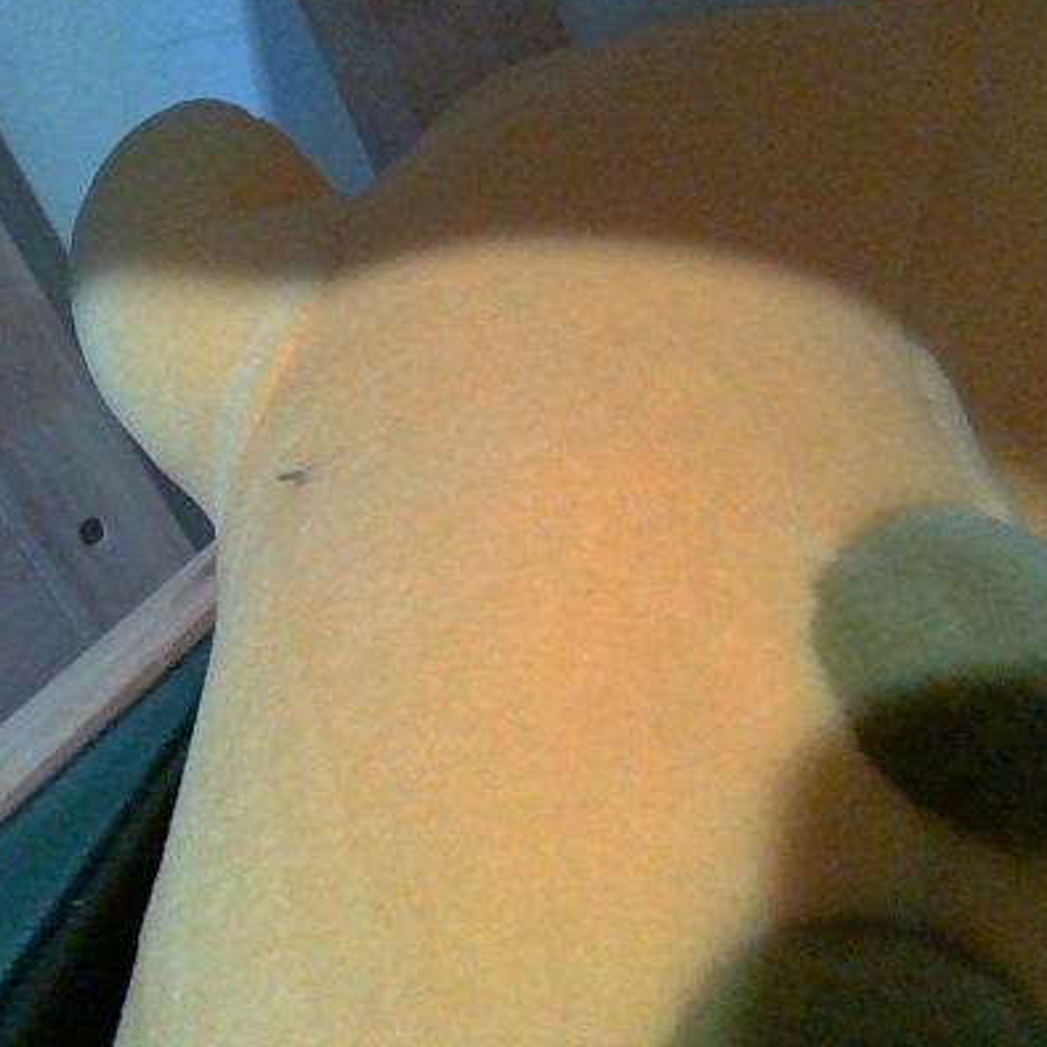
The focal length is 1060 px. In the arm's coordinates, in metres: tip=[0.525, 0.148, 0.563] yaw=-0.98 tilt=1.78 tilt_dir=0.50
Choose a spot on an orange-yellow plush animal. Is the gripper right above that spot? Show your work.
Orange-yellow plush animal: at (562, 625)
Going straight down, the gripper lands at: (564, 658)
Error right in the picture ~ 0.005 m
Error up in the picture ~ -0.034 m, after correcting for the viewing angle (in raw pixels, the point is above the landing spot)
Picture right, in the arm's axes = (cos(yaw), sin(yaw)) = (cos(-0.98), sin(-0.98)) = (0.557, -0.830)
Picture up, in the arm's axes = (-sin(yaw), cos(yaw)) = (0.830, 0.557)
Move = error right * picture right + error up * picture up = 0.005 * (0.557, -0.830) + (-0.034) * (0.830, 0.557) = (-0.025, -0.023) m
Goal = tip + move = (0.525, 0.148) + (-0.025, -0.023) = (0.500, 0.125) m
Distance to move = sqrt((-0.025)**2 + (-0.023)**2) = 0.034 m
Lined up (within 0.02 m)? 0.034 >= 0.02, so no
